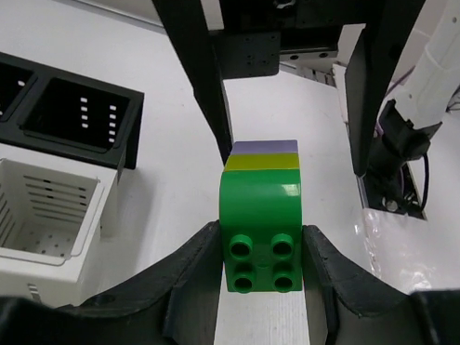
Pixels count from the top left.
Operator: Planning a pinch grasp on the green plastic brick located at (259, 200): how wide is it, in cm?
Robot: Close to 3.0cm.
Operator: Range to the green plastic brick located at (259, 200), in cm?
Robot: Around 13.9cm.
